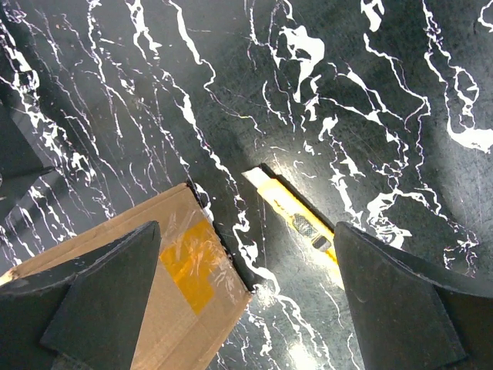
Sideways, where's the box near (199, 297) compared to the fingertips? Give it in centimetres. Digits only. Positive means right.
-4.4
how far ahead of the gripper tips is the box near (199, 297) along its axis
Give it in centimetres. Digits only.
2.0
